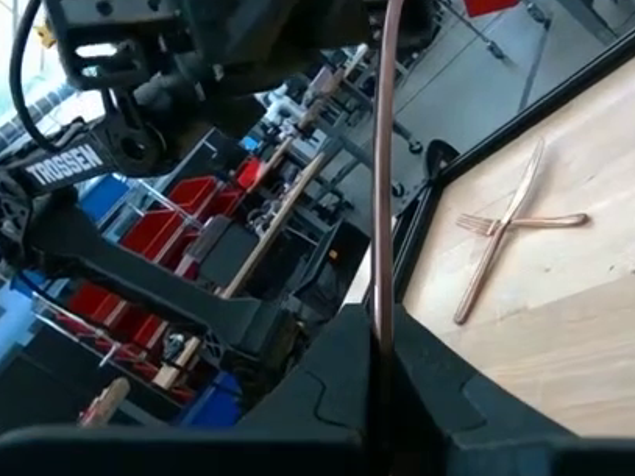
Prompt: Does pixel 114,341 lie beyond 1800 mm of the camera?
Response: Yep

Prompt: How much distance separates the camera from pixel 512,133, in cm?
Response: About 64.7 cm.

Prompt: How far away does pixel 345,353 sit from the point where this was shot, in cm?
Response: About 8.0 cm from the camera.

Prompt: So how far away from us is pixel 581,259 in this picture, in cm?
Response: Approximately 39.5 cm.

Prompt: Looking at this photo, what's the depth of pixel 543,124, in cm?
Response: About 60.3 cm.

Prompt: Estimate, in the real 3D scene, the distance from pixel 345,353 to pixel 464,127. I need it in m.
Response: About 3.728 m.

